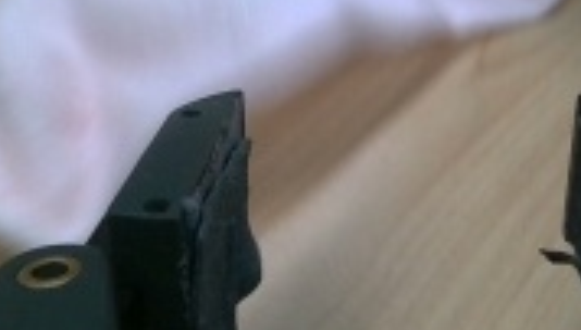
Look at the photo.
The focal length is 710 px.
Determine whether point [220, 53] is located at a distance greater than 0.084 meters from the camera.
A: Yes
B: No
A
How far away from the viewer does point [501, 174] sit?
A: 0.301 meters
B: 0.161 meters
B
Is it point [536, 47] or point [11, 266] that's farther from the camera?
A: point [11, 266]
B: point [536, 47]
B
I need to know which of point [471, 214] and point [181, 259] is farther from the camera.
A: point [471, 214]
B: point [181, 259]
A
How far from the camera would you say point [155, 37] is?
A: 0.052 meters
B: 0.155 meters
C: 0.090 meters
D: 0.268 meters
B
What is the distance between point [181, 259] and point [471, 214], measured point to point?
A: 0.062 meters
B: 0.096 meters
B
